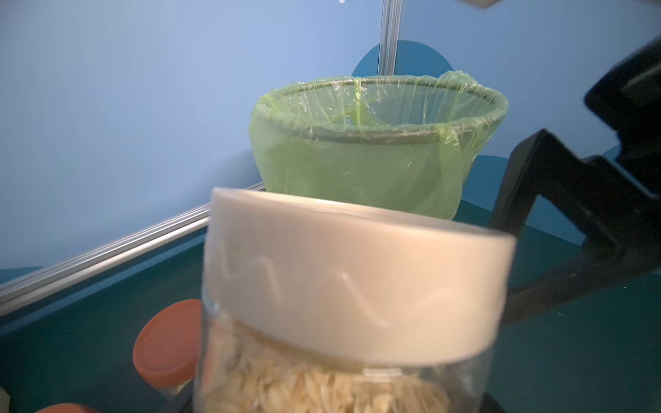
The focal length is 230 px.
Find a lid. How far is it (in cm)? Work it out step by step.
Position in the image: (166, 349)
Opposite edges: (164, 387), (168, 306)
Span in pixels = sqrt((168 - 164)**2 + (387 - 306)**2) = 81 px
Actual span ~ 7.5 cm
Distance = focal length * actual span / span in pixels = 230 * 7.5 / 81 = 21.3 cm
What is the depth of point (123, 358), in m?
0.320
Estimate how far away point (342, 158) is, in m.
0.179
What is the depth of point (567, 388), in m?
0.285
